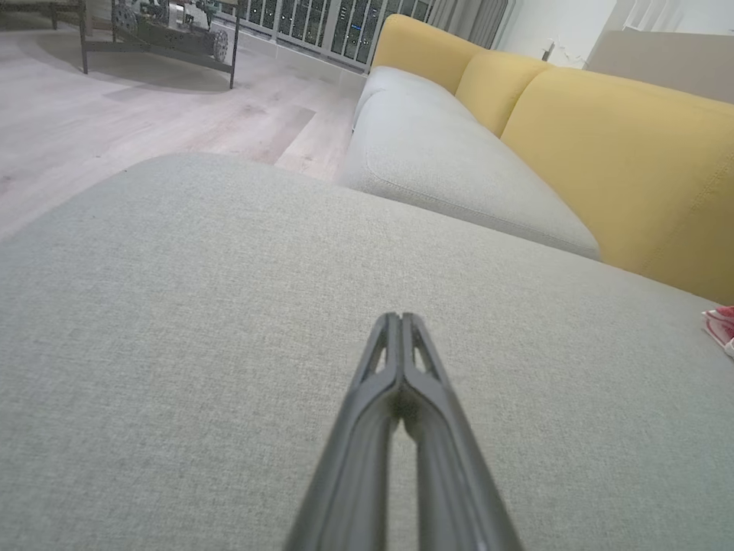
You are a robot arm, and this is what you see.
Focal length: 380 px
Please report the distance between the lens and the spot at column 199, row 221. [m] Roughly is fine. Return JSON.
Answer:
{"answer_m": 0.33}
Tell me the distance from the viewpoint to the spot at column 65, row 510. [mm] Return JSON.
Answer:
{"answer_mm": 160}
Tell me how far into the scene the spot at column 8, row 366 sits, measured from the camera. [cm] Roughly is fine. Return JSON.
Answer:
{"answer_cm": 20}
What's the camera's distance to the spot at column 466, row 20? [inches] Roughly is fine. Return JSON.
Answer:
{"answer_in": 118}
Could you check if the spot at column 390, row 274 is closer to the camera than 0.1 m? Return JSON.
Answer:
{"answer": false}
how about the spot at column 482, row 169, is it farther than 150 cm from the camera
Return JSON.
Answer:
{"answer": false}
